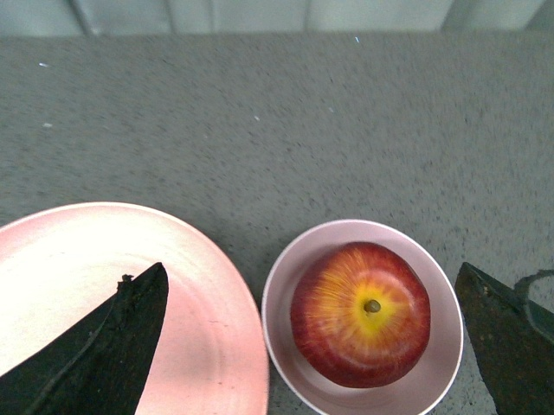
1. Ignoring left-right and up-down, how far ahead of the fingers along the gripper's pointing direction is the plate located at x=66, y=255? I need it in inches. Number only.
4.5
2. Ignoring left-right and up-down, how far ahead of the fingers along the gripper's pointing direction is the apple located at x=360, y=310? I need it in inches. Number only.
2.0
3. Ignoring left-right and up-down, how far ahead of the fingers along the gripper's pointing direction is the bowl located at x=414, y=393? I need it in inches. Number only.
1.7
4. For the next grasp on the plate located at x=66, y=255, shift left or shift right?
left
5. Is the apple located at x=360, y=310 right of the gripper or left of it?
right
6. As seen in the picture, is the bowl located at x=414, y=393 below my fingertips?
yes
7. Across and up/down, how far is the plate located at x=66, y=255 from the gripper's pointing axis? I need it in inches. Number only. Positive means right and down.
[-6.2, 3.1]
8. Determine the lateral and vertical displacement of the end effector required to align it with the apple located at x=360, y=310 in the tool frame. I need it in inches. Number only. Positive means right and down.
[1.3, 2.7]
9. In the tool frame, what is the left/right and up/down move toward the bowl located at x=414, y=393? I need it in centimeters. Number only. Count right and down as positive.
[7.1, 12.7]
